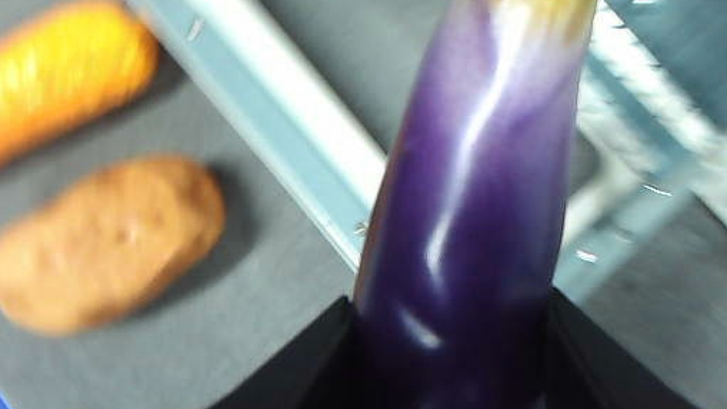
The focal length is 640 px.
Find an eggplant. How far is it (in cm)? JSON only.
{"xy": [470, 233], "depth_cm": 9.3}
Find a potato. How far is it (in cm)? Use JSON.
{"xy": [104, 239], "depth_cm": 25.6}
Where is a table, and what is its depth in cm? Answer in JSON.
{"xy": [192, 376], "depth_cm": 29.4}
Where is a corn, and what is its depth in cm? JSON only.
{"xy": [53, 77], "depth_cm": 29.0}
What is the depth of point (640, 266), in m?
0.34
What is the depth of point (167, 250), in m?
0.26
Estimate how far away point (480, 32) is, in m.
0.10
